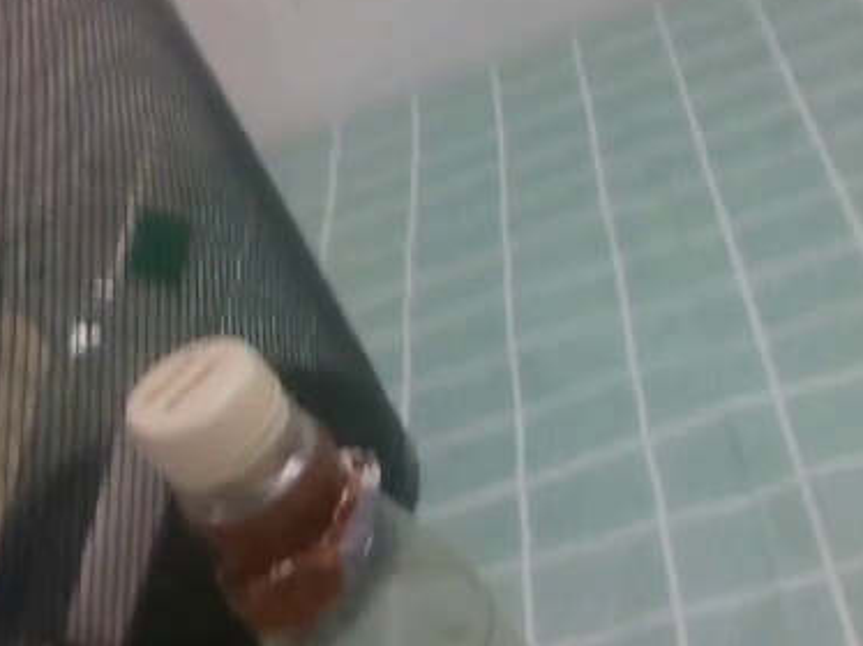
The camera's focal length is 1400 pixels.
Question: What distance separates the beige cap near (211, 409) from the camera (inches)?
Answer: I'd say 12.5 inches.

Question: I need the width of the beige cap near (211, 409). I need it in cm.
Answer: 3.4 centimeters

